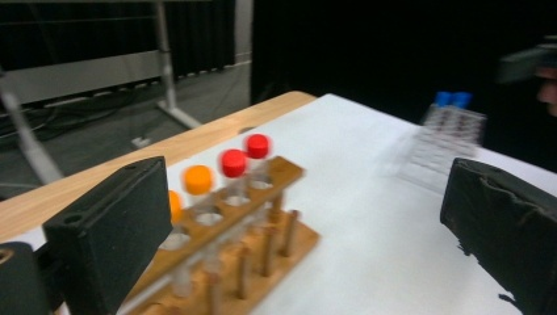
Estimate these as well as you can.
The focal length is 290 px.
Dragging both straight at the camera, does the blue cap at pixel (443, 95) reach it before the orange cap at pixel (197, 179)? no
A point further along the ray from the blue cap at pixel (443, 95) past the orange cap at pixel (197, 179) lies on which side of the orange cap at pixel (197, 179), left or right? left
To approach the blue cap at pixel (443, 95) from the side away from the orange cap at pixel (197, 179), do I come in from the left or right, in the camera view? right
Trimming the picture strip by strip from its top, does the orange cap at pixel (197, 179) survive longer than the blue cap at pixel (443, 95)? yes
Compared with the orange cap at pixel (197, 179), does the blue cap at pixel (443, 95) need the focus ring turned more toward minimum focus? no
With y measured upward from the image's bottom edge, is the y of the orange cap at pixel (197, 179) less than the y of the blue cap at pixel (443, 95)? yes
